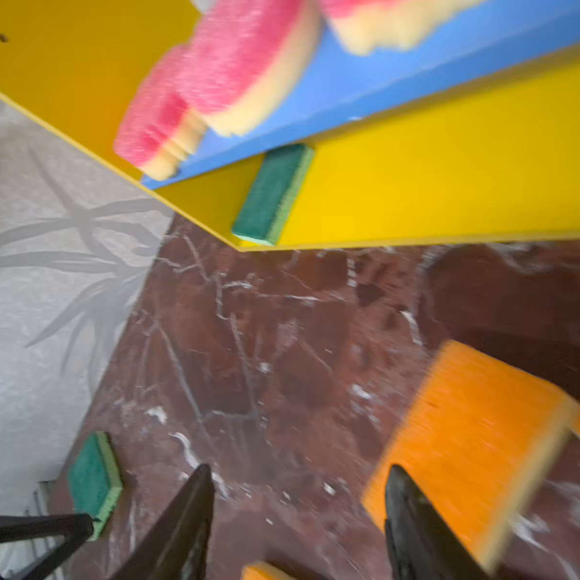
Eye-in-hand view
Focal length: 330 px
Suppose the image were accidentally flipped horizontally. Would the green sponge at x=259, y=220 then show up to the left or right of the orange rectangular sponge at x=482, y=433? Answer in JSON.
Answer: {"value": "right"}
To grab the green sponge at x=259, y=220 from the side while staying clear of the orange rectangular sponge at x=482, y=433, approach from its right or left side, camera's view? Answer in JSON.
Answer: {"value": "left"}
Working up from the photo's lower edge, would the orange rectangular sponge at x=482, y=433 be met sooner than the green sponge at x=259, y=220? Answer in JSON.
Answer: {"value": "yes"}
